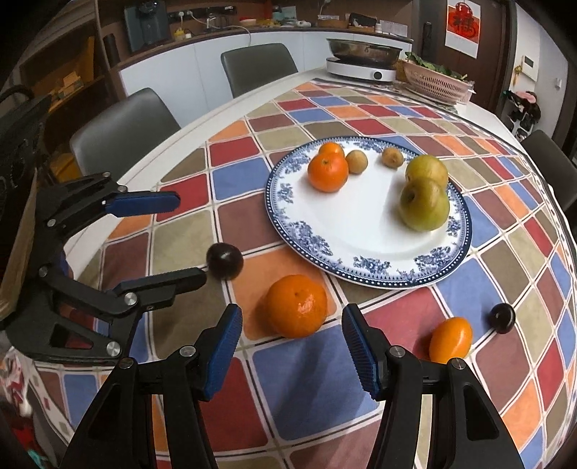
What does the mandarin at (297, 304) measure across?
3.9 cm.
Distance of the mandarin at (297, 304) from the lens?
12.3 cm.
